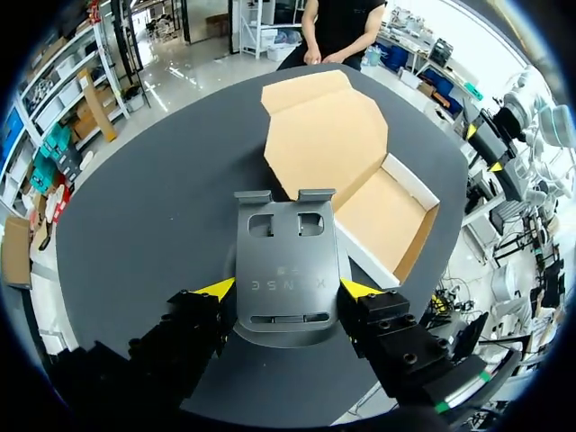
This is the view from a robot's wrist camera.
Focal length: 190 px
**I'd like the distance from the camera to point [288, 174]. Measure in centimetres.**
21.5

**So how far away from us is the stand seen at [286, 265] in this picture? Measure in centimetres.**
9.4

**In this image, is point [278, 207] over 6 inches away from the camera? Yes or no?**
no

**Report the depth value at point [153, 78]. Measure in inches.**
74.9

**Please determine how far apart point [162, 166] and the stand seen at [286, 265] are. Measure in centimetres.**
33.5

